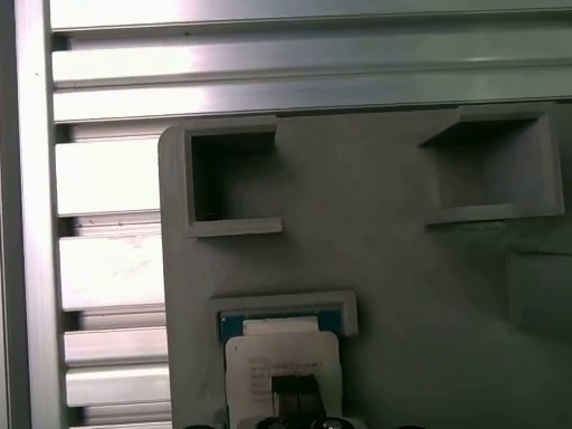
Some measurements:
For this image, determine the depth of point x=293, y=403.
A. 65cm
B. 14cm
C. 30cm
B
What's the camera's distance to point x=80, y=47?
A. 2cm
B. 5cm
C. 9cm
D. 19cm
D
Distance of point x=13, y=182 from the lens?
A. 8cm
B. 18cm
B
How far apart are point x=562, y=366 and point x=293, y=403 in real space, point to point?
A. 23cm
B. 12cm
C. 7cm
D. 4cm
B
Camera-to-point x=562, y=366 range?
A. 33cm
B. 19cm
B
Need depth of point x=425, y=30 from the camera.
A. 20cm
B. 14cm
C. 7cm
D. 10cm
A
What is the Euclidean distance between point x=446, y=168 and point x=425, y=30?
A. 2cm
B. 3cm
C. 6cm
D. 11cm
C
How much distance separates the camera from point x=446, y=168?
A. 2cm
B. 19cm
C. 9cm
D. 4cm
B
